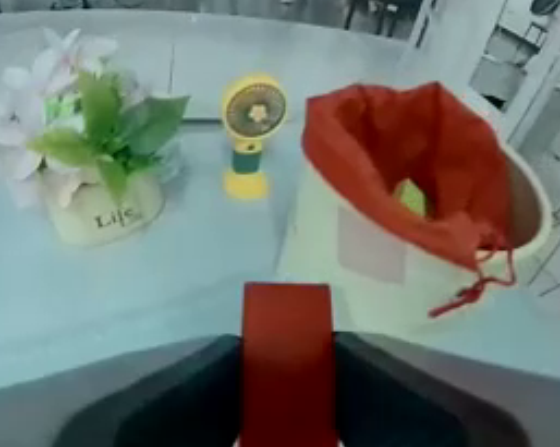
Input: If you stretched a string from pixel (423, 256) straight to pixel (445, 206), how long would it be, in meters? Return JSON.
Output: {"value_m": 0.143}
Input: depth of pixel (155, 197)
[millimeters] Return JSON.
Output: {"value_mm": 352}
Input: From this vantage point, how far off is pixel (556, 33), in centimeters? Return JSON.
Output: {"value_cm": 63.3}
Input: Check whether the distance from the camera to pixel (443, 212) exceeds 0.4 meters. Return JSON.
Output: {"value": false}
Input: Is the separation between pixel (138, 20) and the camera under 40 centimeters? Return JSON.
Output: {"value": false}
